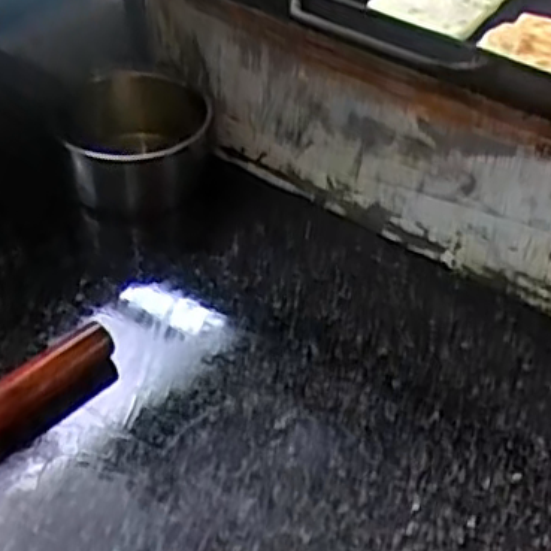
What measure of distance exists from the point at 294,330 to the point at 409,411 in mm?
110

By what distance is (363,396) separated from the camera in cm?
64.1

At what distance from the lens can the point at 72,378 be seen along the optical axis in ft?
2.050

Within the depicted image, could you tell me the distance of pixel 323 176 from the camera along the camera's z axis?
772mm

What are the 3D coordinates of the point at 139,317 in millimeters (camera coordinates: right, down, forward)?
(-102, 31, 669)

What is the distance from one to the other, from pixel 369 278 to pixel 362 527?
0.237 meters

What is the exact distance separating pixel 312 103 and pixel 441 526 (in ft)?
1.144

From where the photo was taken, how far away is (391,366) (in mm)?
663

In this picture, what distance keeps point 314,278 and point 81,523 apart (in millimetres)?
275

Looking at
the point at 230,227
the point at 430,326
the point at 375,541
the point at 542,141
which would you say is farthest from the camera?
the point at 230,227

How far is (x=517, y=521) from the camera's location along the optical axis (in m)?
0.568

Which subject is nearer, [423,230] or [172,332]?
[172,332]

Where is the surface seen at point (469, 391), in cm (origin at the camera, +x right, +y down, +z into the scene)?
(14.4, 8.6, 64.6)

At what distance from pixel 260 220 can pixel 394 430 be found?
0.824ft

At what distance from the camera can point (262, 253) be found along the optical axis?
0.747 metres

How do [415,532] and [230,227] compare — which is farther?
[230,227]

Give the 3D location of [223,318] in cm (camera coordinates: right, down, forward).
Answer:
(-4.0, 3.3, 67.8)

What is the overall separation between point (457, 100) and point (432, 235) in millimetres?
137

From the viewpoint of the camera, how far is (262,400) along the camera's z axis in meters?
0.633

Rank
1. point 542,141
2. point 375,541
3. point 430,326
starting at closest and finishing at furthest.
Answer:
1. point 375,541
2. point 542,141
3. point 430,326

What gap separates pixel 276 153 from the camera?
0.787 metres

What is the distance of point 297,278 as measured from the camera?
0.726 metres
